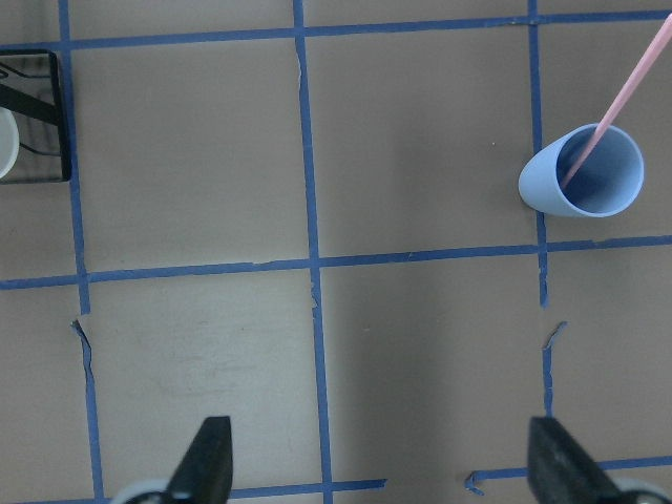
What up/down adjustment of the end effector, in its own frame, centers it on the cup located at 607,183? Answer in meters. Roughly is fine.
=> For the arm to point straight at the cup located at 607,183, its up/down shift in the tool frame is 0.09m up.
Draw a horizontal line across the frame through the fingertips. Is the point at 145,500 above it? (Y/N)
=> N.
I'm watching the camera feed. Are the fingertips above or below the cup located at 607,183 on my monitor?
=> In the photo, the fingertips are below the cup located at 607,183.
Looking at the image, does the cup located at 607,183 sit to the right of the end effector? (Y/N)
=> Y.
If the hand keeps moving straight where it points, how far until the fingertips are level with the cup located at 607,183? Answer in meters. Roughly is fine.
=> Projected onto the approach axis, the distance from the fingertips to the cup located at 607,183 comes to 0.31m.
